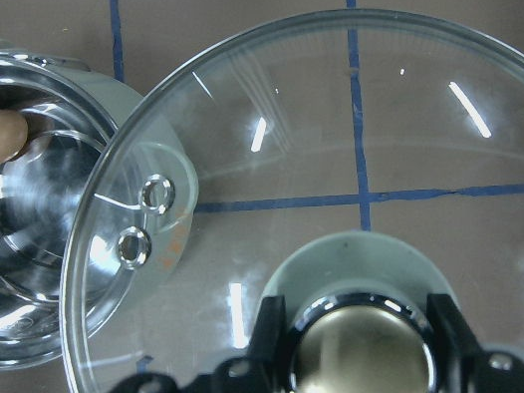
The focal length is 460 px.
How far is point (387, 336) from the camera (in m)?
0.13
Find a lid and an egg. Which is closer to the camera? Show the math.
Lid: at (320, 131), depth ≈ 46.3 cm
Egg: at (14, 129), depth ≈ 41.5 cm
Depths: 41.5 < 46.3
Answer: egg
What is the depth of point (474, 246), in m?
0.47
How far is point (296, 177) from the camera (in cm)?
47.0
